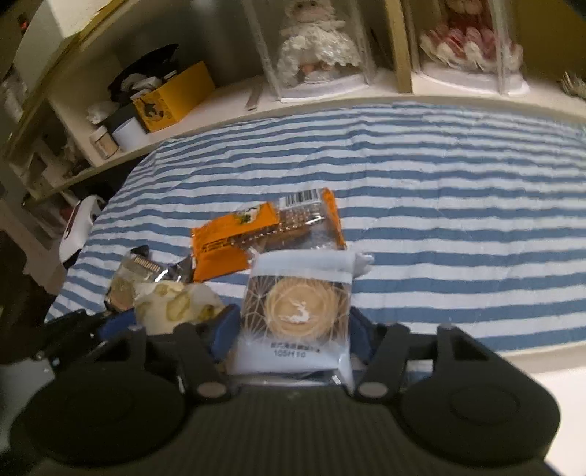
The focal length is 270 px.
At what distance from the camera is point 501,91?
244 millimetres

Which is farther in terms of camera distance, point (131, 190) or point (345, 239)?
point (131, 190)

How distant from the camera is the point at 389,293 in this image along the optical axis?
0.176m

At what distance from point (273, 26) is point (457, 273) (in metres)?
0.384

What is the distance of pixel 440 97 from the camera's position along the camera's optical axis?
27.3cm

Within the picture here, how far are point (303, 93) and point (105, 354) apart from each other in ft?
1.289

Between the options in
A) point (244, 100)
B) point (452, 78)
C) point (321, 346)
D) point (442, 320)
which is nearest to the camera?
point (321, 346)

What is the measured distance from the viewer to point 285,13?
0.279 metres

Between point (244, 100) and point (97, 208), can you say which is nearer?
point (244, 100)

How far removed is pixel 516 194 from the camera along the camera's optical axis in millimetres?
178

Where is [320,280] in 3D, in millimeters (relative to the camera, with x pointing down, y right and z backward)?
(17, 14, -140)

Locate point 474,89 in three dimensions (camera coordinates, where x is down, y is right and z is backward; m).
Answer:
(-0.217, 0.249, -0.264)

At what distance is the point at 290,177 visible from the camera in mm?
263

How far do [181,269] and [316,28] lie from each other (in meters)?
0.352

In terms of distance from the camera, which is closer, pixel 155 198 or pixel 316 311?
pixel 316 311

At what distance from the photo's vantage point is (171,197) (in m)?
0.301

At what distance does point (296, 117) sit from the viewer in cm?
32.7

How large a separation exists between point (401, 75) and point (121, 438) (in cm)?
39.3

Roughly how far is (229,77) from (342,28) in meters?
0.421

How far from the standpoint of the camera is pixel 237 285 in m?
0.213

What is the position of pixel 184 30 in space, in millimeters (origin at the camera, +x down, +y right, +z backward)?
(-572, -287, -502)

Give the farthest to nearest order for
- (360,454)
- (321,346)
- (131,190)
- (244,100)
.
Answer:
(244,100) → (131,190) → (321,346) → (360,454)

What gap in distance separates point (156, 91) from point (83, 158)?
0.421 meters
